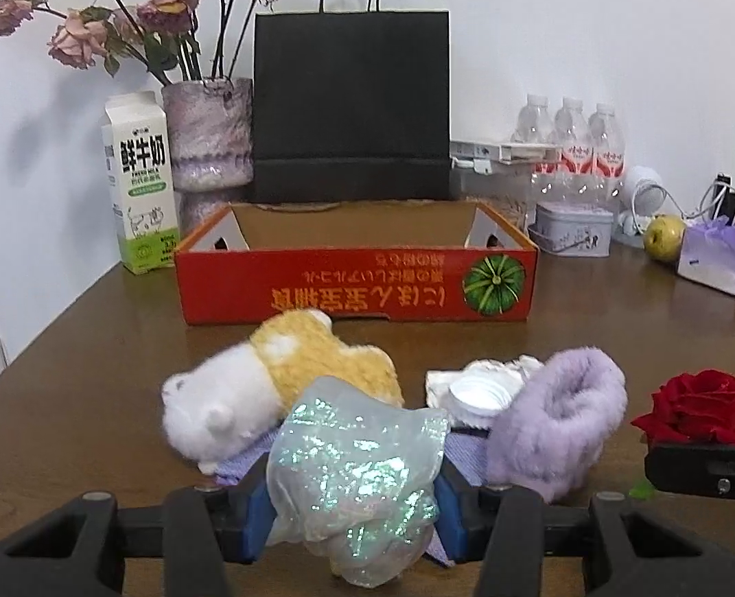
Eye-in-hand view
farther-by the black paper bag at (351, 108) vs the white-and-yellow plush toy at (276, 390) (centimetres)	34.7
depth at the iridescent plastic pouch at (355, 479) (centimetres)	12.4
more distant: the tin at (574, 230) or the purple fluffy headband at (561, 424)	tin
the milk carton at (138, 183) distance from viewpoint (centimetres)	58.8
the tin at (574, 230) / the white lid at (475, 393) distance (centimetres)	46.4
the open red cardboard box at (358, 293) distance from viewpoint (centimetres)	45.3
